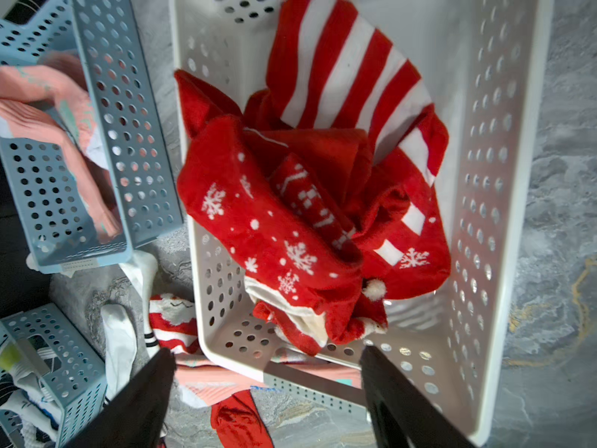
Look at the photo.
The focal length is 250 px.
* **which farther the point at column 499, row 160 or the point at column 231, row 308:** The point at column 231, row 308
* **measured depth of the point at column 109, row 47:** 23.3 cm
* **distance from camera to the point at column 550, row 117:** 18.8 cm
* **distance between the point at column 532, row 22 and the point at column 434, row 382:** 20.5 cm
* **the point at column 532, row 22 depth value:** 12.0 cm
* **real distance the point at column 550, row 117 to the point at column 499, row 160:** 8.4 cm
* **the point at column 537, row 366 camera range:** 22.0 cm
